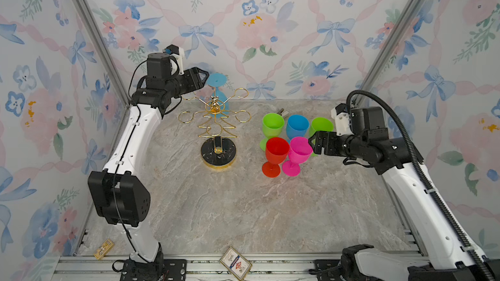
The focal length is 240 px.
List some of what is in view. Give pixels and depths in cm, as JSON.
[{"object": "blue wine glass", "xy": [297, 125], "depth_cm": 93.0}]
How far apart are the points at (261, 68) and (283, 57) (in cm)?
10.6
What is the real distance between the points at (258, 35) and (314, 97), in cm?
48.0
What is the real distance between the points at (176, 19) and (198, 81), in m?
0.375
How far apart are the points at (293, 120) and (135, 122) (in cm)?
62.2
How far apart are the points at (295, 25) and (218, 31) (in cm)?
30.9
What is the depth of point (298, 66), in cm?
111.9
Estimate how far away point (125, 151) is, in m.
0.496
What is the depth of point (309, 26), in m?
0.969
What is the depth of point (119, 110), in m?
1.226
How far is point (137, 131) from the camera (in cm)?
53.1
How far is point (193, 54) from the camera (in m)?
1.065
